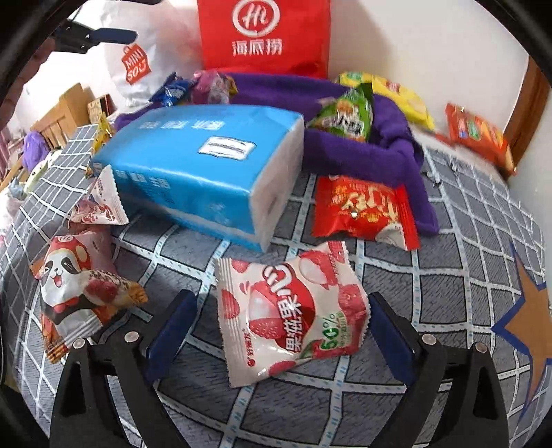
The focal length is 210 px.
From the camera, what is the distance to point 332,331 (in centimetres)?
8.9

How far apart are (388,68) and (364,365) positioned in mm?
480

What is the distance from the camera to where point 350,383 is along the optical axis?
0.09 meters

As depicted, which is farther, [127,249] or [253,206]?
[127,249]

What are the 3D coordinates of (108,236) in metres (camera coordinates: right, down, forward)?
(-0.133, 0.002, 0.124)

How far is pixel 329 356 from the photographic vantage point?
0.302ft

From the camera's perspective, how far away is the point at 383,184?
0.471 ft

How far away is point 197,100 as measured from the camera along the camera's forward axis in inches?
8.25

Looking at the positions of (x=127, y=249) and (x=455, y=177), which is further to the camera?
(x=455, y=177)

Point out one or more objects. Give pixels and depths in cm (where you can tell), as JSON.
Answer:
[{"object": "panda packet", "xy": [76, 286]}, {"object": "blue tissue pack", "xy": [207, 165], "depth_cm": 9.2}, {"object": "red packet", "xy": [362, 210], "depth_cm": 12.3}]

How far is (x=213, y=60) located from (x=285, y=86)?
0.542 ft

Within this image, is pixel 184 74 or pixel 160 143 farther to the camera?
pixel 184 74

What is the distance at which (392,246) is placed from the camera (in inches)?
5.18

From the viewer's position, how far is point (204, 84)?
19.9cm

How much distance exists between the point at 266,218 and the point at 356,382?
100mm

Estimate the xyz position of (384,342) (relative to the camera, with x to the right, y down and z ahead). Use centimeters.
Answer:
(4.7, 4.9, 7.9)

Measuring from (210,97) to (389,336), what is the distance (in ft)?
0.91

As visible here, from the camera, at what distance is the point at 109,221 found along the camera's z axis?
0.11 m
